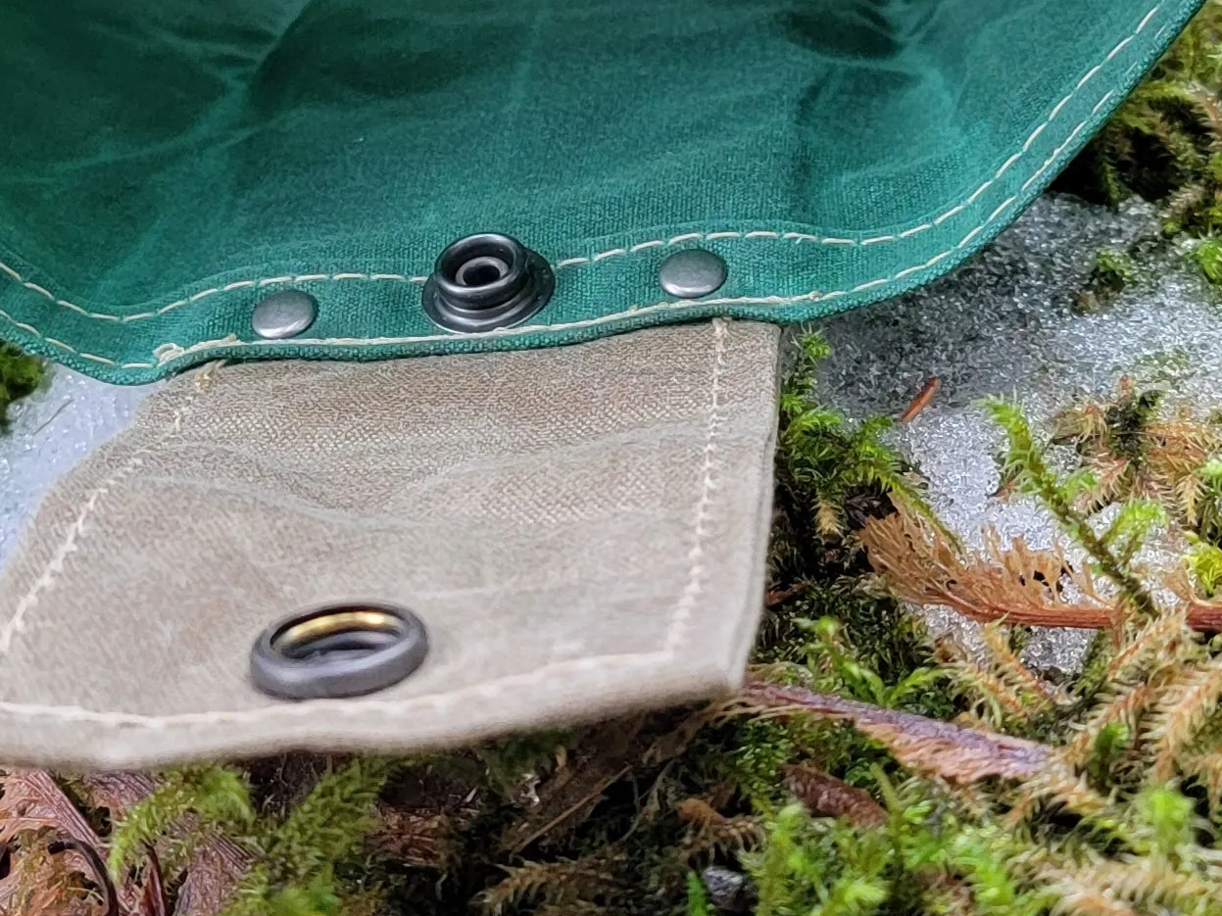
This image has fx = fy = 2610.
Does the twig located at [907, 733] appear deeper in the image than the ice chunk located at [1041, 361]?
No
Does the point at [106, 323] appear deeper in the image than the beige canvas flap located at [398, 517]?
Yes
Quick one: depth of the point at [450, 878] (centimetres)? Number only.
22.1
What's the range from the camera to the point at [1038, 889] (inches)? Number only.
8.0
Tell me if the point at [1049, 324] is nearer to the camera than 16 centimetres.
No
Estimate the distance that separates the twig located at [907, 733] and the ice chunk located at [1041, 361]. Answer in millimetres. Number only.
61
